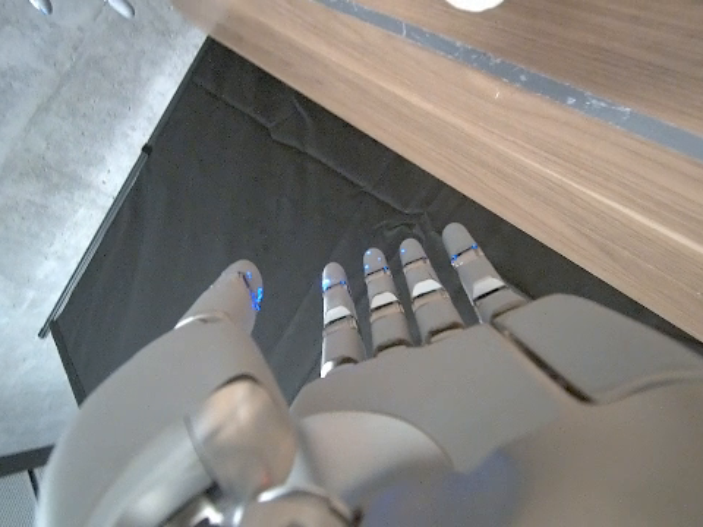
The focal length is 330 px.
<question>i need the depth for the spot at x=24, y=346
(Unit: meters)</question>
<answer>Approximately 0.995 m.</answer>
<question>For this photo, is the spot at x=481, y=158 or the spot at x=46, y=344 closer to the camera?</question>
<answer>The spot at x=481, y=158.</answer>
<question>Straight-line distance, the spot at x=385, y=207 to the spot at x=481, y=158 in meters?</question>
<answer>Approximately 0.192 m.</answer>
<question>Find the distance between the spot at x=330, y=157 and the camera. (Unit: meters)</question>
<answer>Approximately 0.629 m.</answer>
<question>The spot at x=359, y=51: less than 0.59 m from camera?</question>
<answer>Yes.</answer>
